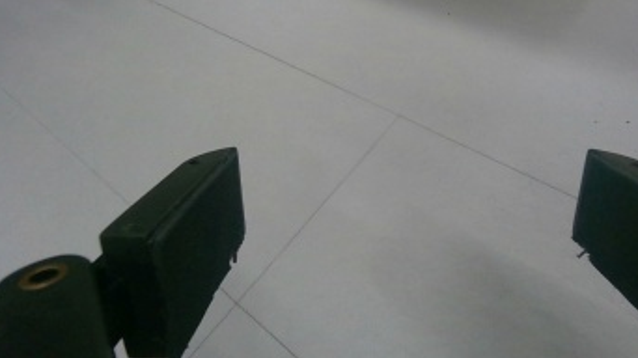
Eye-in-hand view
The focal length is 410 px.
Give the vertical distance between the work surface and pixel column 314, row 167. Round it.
~0cm
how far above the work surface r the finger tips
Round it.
~4cm
